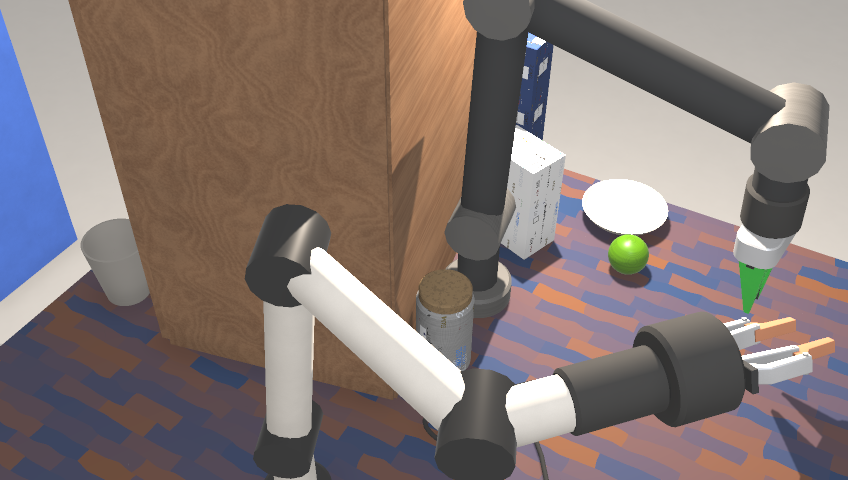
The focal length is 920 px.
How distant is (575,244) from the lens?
136.0cm

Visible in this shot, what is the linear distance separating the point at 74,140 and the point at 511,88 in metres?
1.986

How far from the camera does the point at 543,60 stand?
125.8 centimetres

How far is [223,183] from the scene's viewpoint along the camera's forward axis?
98.3 centimetres

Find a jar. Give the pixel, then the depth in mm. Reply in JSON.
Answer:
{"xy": [446, 314], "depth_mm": 1090}

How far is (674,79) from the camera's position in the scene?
0.934m

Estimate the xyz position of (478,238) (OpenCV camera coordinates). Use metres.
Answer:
(0.068, -0.002, 1.157)

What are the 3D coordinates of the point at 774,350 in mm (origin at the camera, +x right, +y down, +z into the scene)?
(277, 87, 727)

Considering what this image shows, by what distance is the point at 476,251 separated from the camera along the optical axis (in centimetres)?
117.3

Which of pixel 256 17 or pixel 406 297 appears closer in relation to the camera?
pixel 256 17

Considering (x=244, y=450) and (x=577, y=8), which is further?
(x=244, y=450)

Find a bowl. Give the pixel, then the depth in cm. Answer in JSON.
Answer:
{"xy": [625, 207], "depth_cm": 141.7}

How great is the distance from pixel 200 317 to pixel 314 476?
277mm

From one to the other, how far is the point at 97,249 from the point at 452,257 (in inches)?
19.27

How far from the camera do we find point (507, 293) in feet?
4.084

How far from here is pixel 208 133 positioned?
941 mm

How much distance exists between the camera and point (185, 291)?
44.42 inches

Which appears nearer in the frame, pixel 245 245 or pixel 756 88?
pixel 756 88

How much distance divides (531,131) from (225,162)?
1.695 feet
